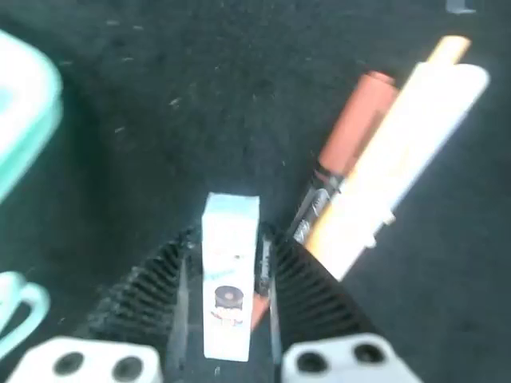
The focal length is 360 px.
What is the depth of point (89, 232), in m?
0.177
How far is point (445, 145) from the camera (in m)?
0.154
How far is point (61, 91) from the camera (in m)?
0.149
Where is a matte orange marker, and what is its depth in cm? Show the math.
Location: (371, 99)
Edges: (323, 148), (353, 164)
Span in pixels = √((353 − 323)² + (164 − 148)²) = 34 px
True span ≈ 1.3 cm
Depth = focal length × true span / span in pixels = 360 × 1.3 / 34 = 13.8 cm
